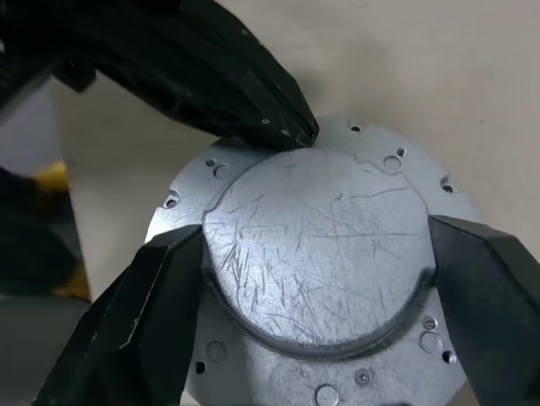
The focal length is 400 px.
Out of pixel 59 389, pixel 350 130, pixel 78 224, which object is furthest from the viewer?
pixel 78 224

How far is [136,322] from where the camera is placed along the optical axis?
64 mm

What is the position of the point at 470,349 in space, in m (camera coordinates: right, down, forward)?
(0.041, 0.030, 0.082)

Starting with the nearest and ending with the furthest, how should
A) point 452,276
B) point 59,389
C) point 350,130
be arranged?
point 59,389 < point 452,276 < point 350,130

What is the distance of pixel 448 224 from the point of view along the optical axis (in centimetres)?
9.0

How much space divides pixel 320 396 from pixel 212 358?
26 mm

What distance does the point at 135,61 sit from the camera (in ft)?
0.319

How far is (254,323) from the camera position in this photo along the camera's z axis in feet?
0.298

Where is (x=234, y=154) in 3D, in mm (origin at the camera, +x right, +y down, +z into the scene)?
(-10, -14, 117)

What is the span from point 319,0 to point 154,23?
0.136m

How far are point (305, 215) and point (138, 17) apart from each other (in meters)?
0.064

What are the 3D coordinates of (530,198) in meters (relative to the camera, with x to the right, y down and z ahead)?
(0.101, -0.002, 0.152)

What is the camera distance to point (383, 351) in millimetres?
90

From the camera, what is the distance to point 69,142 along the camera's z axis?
0.583ft

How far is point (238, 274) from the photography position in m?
0.096

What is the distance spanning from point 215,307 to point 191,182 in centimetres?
3.7

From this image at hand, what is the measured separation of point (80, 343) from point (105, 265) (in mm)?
97

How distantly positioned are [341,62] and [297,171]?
0.102 metres

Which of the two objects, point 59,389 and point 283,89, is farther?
point 283,89

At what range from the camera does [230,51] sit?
10.3cm

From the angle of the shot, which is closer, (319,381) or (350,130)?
(319,381)

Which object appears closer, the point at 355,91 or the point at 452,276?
the point at 452,276

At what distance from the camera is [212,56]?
0.331 ft
